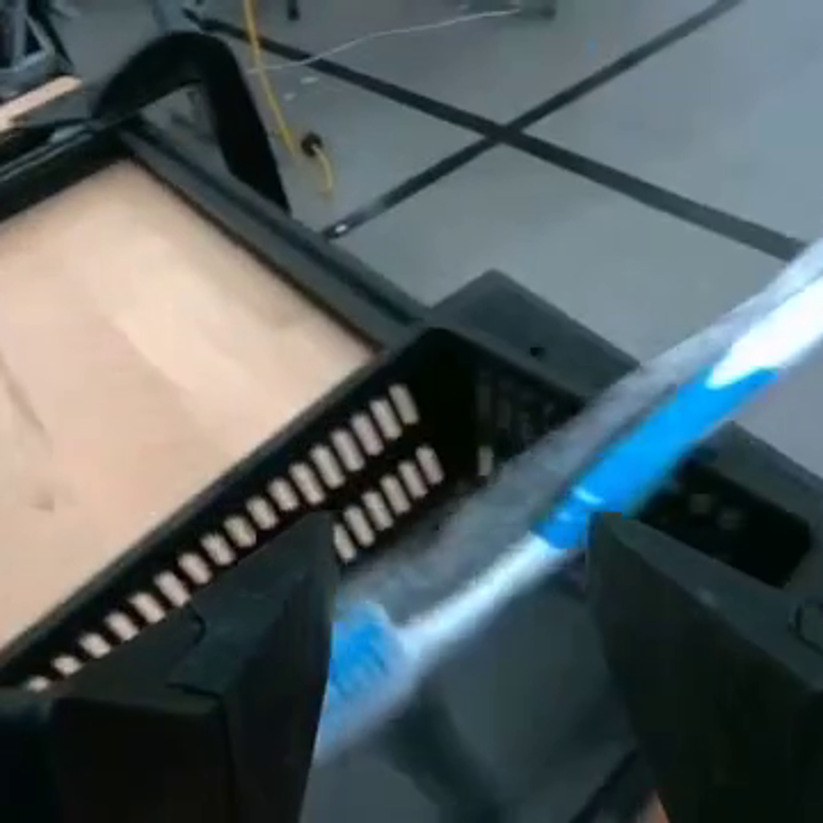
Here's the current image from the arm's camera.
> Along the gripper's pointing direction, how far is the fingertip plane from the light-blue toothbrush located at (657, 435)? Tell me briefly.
4.1 cm.
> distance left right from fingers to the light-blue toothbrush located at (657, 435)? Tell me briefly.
Maybe 4.3 cm right.
